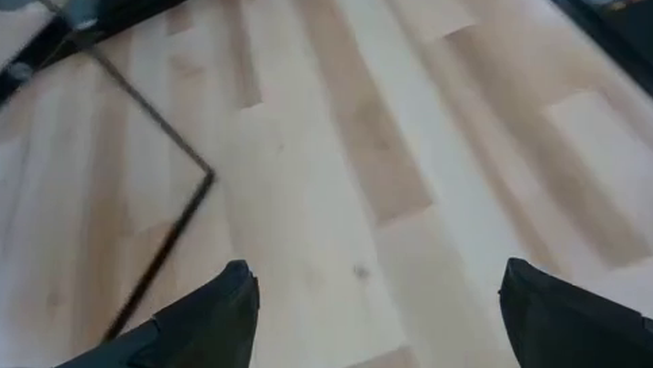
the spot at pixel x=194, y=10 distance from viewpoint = 493 mm
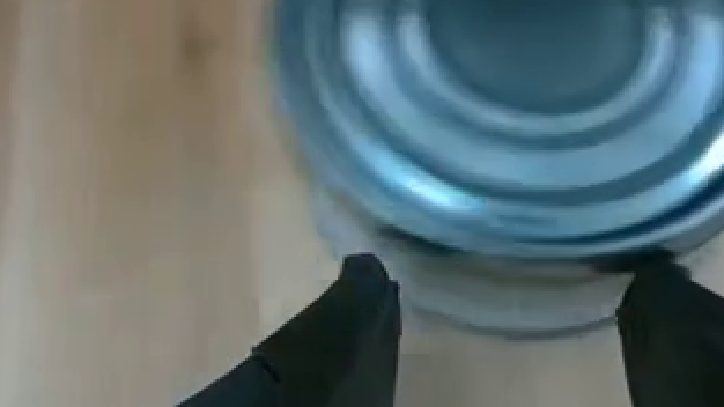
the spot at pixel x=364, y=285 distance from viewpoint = 96 mm
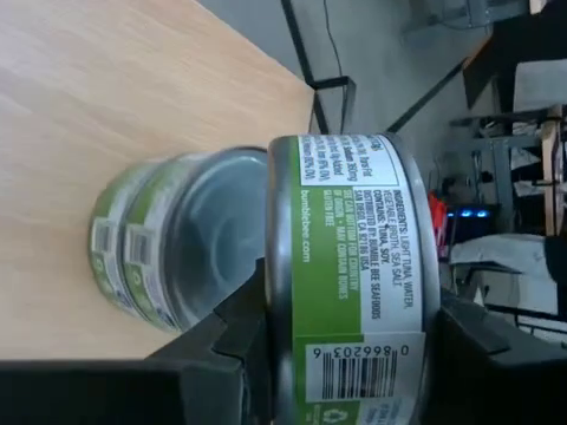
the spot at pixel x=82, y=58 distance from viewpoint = 168 mm
